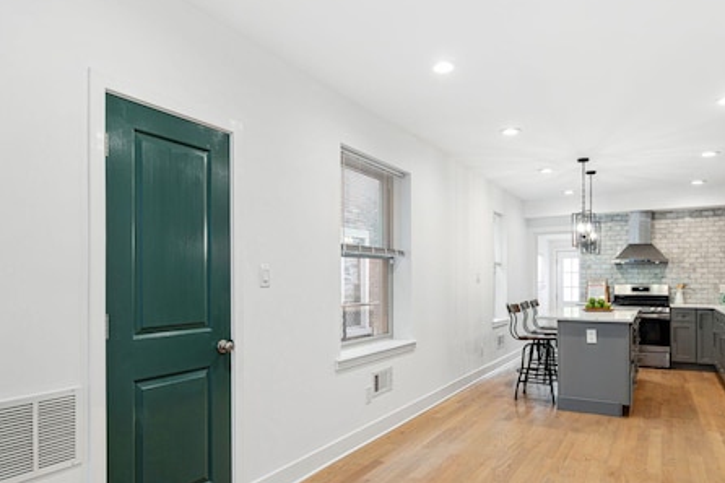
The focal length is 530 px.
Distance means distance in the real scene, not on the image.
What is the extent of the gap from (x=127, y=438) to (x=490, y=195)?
5.88 meters

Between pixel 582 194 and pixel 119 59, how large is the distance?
7.15 meters

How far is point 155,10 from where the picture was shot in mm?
2579

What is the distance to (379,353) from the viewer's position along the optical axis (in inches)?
169

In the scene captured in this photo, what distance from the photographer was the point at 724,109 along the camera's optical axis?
173 inches

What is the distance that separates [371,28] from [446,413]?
11.7ft

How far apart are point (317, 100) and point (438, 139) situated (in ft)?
6.15

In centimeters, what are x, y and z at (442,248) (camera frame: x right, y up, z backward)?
(86, -8, -563)

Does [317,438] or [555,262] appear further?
[555,262]

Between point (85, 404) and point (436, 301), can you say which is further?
point (436, 301)

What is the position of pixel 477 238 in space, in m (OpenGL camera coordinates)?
(1.45, 0.03, -6.65)

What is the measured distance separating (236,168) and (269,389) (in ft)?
4.32

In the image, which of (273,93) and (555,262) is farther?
(555,262)

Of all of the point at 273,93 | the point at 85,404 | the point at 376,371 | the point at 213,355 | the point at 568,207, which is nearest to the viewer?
the point at 85,404

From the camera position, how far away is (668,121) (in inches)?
185

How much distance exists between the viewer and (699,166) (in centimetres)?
647

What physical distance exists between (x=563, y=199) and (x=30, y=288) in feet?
27.0

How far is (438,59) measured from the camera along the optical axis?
3.47 metres

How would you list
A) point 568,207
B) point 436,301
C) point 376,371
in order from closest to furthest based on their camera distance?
point 376,371
point 436,301
point 568,207

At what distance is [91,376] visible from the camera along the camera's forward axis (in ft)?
7.03

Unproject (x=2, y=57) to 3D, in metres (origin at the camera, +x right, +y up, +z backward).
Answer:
(-1.30, 0.66, -1.95)

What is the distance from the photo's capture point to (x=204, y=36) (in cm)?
284

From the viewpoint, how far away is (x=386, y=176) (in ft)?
16.3
